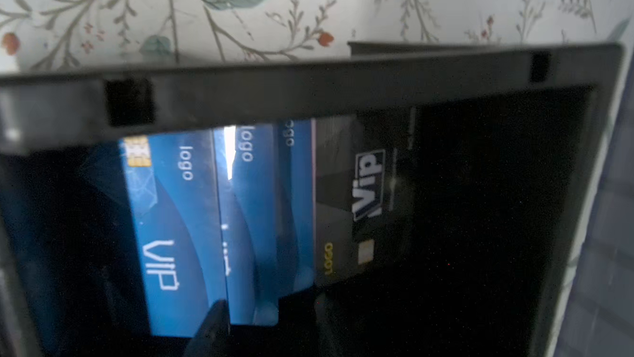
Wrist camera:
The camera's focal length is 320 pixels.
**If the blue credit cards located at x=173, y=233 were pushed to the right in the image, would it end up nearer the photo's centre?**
Yes.

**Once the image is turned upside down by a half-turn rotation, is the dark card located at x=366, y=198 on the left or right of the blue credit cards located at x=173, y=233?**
Left.

